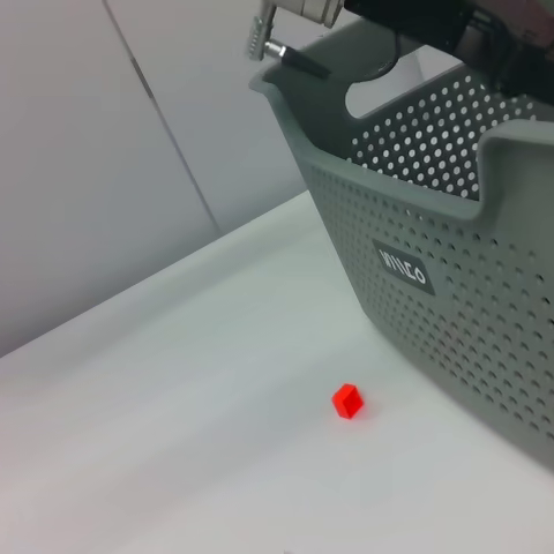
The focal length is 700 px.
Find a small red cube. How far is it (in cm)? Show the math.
Position in the image: (346, 401)
Endpoints: (337, 412), (358, 391)
Size in the image = sqrt((358 - 337)^2 + (412 - 391)^2) = 30 px
Actual size: about 1.8 cm
Distance from the camera = focal length * actual size / size in the image = 700 * 1.8 / 30 = 42.0 cm
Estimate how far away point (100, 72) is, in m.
0.70
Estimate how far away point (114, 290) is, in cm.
78.5
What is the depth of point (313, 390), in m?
0.46
